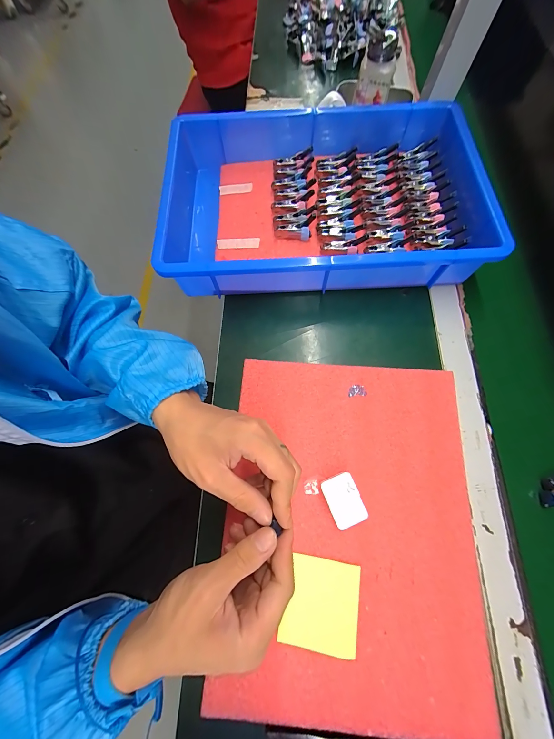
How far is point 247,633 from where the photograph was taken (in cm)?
18.7

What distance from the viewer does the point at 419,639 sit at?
0.266 metres

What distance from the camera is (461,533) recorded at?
292 millimetres

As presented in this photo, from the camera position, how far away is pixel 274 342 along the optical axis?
0.386 metres

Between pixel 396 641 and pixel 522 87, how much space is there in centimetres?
139.1

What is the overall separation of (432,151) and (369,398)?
0.422m

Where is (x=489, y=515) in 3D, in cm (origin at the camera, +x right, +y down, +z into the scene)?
(23.6, 16.3, 30.6)

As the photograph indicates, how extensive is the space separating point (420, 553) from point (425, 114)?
600mm

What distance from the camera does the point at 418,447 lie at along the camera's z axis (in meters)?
0.320

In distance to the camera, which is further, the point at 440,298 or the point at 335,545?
the point at 440,298

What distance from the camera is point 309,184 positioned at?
42.9cm

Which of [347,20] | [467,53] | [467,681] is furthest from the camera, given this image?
[347,20]

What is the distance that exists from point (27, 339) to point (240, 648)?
27.6cm

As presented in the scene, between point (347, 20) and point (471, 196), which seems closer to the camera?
point (471, 196)

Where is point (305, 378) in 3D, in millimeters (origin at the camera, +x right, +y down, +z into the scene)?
(37, 12, 354)

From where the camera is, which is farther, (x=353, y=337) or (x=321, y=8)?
(x=321, y=8)

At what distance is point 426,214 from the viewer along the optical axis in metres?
0.409

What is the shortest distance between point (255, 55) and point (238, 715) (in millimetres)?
1064

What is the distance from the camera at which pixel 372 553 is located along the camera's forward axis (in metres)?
0.290

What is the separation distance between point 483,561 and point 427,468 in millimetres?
105

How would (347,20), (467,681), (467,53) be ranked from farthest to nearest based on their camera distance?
(347,20), (467,53), (467,681)

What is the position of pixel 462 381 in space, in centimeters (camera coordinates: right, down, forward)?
(24.0, 1.5, 35.5)

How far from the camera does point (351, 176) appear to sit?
432 mm
